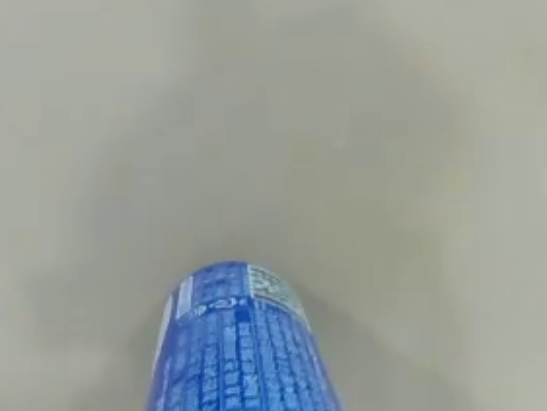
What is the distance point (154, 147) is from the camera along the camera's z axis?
0.783 ft

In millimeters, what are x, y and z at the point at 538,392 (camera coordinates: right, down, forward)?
(111, 74, 270)

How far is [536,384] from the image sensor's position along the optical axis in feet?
0.884

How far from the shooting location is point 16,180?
0.235 meters

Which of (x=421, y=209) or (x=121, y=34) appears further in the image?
(x=421, y=209)

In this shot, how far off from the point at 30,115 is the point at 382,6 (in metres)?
0.126

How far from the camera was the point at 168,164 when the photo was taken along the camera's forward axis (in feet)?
0.788

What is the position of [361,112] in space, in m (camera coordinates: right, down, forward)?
(0.030, -0.033, 0.244)

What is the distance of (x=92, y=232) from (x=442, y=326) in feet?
0.442

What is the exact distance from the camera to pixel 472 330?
0.860 feet

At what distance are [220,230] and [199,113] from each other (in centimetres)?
4.1

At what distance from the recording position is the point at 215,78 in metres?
0.237

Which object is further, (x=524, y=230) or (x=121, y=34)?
(x=524, y=230)

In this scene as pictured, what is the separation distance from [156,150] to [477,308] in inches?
5.25

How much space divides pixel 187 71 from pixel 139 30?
22 mm

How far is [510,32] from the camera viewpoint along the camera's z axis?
0.802 ft

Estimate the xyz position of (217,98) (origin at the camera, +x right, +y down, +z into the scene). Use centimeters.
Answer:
(-1.9, -3.7, 23.8)

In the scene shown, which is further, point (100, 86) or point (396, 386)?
point (396, 386)

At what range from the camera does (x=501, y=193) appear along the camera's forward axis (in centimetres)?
25.4

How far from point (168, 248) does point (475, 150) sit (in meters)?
0.116

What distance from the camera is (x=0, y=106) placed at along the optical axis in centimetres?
23.1
